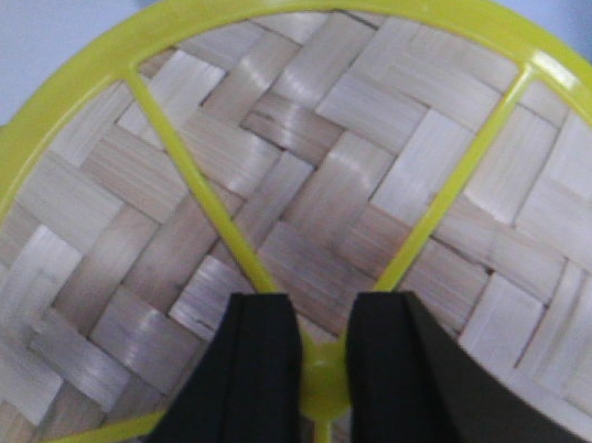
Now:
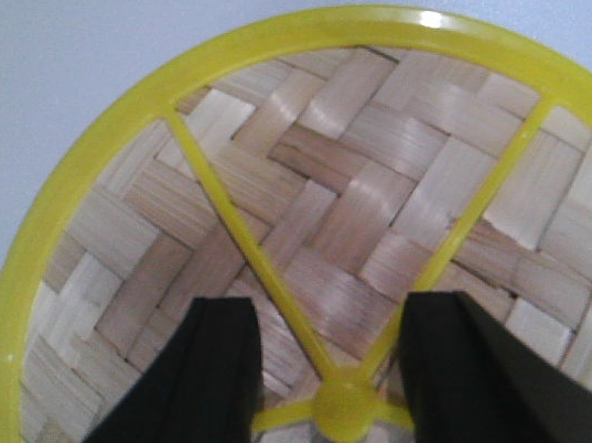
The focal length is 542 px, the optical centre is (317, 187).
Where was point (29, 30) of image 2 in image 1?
out of view
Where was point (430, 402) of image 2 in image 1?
on the gripper
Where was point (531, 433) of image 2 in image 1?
on the gripper
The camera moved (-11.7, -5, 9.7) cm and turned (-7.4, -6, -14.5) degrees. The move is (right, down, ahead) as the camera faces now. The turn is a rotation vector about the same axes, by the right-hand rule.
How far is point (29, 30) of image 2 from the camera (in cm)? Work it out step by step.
In image 1: out of view, so can't triangulate
Depth by eye ≈ 34.4 cm
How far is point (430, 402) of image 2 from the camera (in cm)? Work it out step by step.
In image 1: it moves with the camera, so can't triangulate
Depth by eye ≈ 9.1 cm
